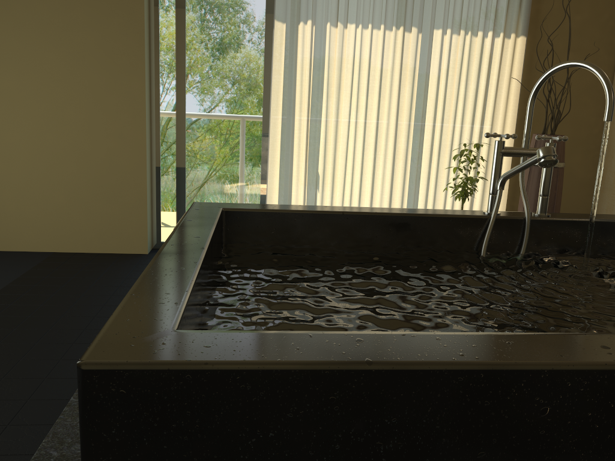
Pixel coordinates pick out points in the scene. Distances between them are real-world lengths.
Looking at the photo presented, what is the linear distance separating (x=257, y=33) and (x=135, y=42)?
82 centimetres

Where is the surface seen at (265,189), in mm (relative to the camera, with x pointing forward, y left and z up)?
(3929, 312, 244)

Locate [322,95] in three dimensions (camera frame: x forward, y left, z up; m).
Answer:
(3.63, -0.10, 0.87)

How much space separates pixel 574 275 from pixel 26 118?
11.3 feet

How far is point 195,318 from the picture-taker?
0.90 meters

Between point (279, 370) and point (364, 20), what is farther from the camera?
point (364, 20)

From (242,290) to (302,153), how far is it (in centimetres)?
259

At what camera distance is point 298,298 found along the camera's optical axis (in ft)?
3.77

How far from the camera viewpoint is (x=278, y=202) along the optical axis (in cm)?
377

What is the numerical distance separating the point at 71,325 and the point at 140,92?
171 cm

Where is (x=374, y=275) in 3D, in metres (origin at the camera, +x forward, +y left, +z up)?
(1.35, -0.17, -0.13)

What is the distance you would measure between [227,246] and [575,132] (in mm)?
3269

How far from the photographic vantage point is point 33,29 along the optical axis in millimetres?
3424

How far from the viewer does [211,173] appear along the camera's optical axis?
12.7 ft

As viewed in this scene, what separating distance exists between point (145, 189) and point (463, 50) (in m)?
2.39

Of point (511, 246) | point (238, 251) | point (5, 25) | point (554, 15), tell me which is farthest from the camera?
point (554, 15)

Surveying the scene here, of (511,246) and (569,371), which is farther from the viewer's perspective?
(511,246)

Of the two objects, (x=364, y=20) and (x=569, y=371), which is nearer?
(x=569, y=371)

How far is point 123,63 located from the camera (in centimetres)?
351

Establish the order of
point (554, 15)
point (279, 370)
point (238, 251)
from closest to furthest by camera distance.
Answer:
1. point (279, 370)
2. point (238, 251)
3. point (554, 15)

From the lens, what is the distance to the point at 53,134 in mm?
3567

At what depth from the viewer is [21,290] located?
295cm

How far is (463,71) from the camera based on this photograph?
3.68 m
